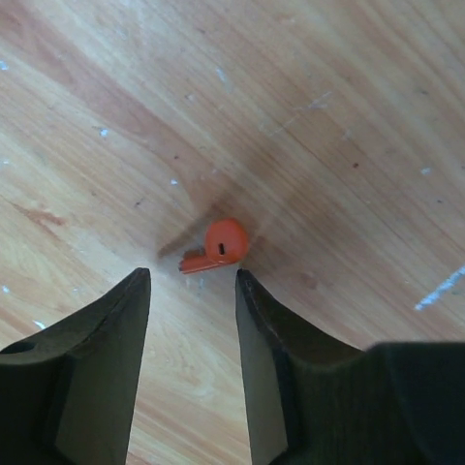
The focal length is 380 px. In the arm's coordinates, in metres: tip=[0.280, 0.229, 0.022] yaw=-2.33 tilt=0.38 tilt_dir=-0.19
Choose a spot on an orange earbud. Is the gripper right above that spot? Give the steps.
Orange earbud: pixel (227, 236)
Going straight down, the gripper lands at: (194, 273)
Error right in the image ≈ 0.013 m
Error up in the image ≈ 0.022 m
Image right, in the arm's axes = (cos(yaw), sin(yaw)) = (cos(-2.33), sin(-2.33)) = (-0.688, -0.725)
Image up, in the arm's axes = (-sin(yaw), cos(yaw)) = (0.725, -0.688)
Move = error right × image right + error up × image up = 0.013 × (-0.688, -0.725) + 0.022 × (0.725, -0.688) = (0.007, -0.025) m
Target = tip + move = (0.280, 0.229) + (0.007, -0.025) = (0.287, 0.204) m
Distance to move = √(0.007² + (-0.025)²) = 0.026 m
Lined up (within 0.02 m)? 0.026 ≥ 0.02, so no
